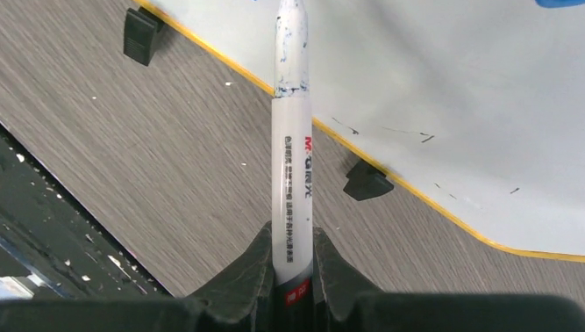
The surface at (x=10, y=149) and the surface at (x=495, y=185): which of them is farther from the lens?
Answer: The surface at (x=10, y=149)
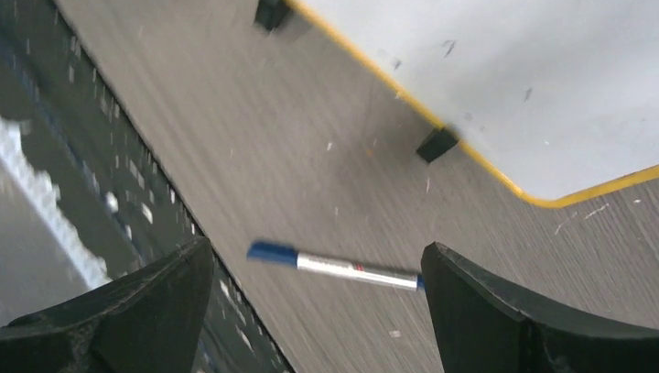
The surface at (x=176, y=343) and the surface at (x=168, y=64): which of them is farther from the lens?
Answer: The surface at (x=168, y=64)
